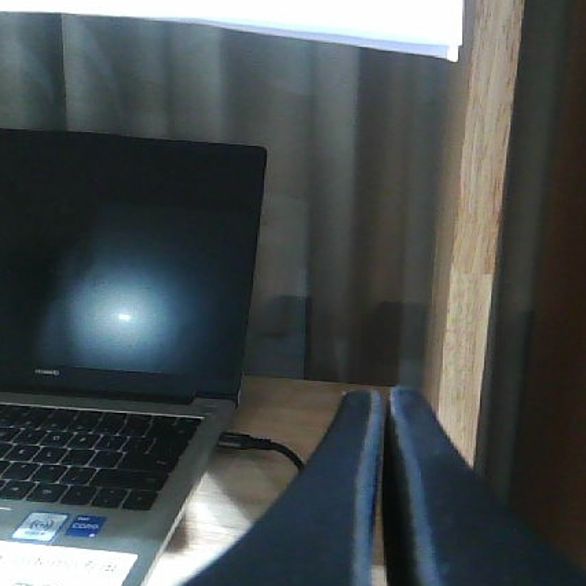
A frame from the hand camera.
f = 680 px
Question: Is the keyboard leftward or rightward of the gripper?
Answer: left

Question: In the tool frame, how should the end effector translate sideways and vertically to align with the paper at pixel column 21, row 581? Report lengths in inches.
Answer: 7.1 to the left, 7.9 down

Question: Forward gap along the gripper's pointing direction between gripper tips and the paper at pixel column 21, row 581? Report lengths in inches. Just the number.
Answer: 6.6

